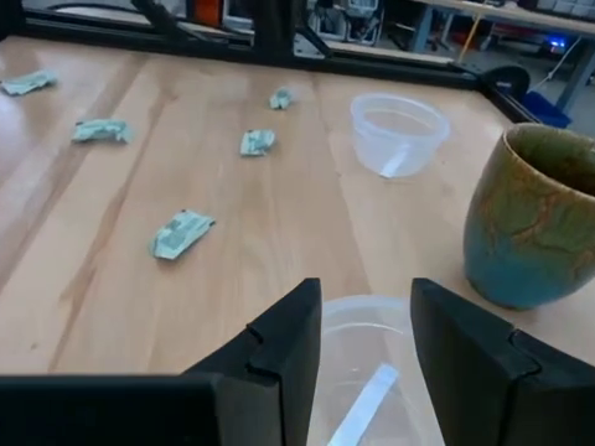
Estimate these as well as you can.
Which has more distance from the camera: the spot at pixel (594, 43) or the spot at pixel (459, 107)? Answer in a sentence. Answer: From the camera's viewpoint, the farther of the spot at pixel (459, 107) and the spot at pixel (594, 43) is the spot at pixel (594, 43).
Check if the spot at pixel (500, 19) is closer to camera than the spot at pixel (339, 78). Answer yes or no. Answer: no
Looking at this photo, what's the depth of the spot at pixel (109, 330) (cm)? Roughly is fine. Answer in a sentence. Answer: From where the picture was taken, the spot at pixel (109, 330) is about 24 cm away.
